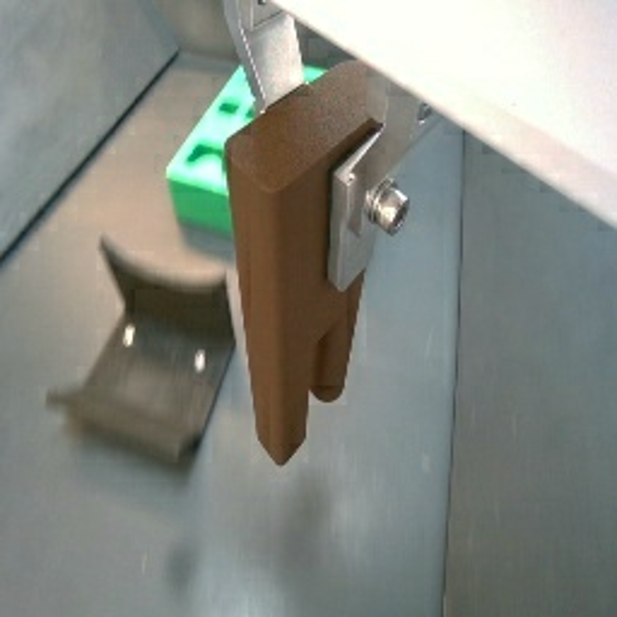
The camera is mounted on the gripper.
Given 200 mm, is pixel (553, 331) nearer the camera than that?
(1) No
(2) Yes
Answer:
(1) No
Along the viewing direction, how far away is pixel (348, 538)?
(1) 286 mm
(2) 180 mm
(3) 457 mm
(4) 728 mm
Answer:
(1) 286 mm
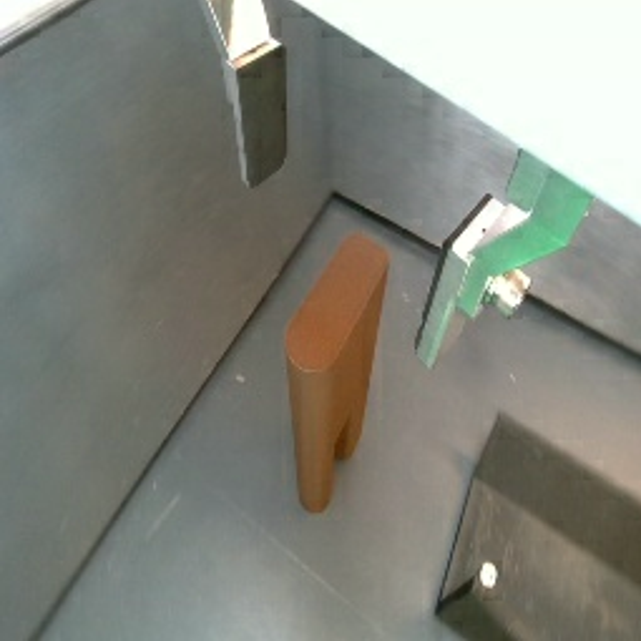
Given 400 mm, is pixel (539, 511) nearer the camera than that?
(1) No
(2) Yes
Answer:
(2) Yes
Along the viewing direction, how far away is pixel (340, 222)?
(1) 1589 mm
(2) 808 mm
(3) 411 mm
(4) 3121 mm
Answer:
(3) 411 mm
